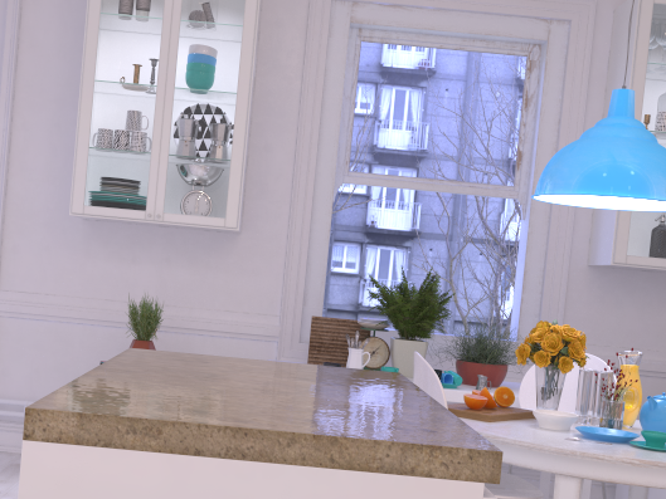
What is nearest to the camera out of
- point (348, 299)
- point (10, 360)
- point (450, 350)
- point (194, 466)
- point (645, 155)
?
point (194, 466)

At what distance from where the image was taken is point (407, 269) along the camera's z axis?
9.17m

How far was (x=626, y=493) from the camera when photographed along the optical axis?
5.49 m

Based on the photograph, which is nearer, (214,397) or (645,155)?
(214,397)

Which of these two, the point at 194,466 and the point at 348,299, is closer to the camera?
the point at 194,466

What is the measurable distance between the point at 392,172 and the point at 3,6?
220 centimetres

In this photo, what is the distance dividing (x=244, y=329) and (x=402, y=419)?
13.1ft

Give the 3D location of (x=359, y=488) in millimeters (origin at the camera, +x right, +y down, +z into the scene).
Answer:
(36, 326, 1511)

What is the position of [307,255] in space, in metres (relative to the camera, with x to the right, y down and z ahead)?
(-0.13, 0.03, 5.82)

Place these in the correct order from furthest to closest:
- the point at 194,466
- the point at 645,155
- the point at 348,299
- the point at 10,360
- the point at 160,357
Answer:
the point at 348,299, the point at 10,360, the point at 645,155, the point at 160,357, the point at 194,466

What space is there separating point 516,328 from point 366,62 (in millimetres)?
1606

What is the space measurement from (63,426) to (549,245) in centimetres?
462

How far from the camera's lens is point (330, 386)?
2.19 m

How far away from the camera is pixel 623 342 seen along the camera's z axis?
5874mm

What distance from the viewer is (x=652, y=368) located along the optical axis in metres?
5.86

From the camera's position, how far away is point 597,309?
587 cm

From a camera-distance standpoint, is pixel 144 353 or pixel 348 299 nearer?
pixel 144 353

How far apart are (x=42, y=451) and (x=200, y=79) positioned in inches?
159

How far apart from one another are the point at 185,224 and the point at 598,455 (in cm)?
273

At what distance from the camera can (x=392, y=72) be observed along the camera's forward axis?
5.98m

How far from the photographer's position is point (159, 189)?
5.35 meters

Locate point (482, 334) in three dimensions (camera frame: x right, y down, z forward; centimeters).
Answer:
(70, 40, 525)

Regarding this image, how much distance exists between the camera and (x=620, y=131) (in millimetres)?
3976
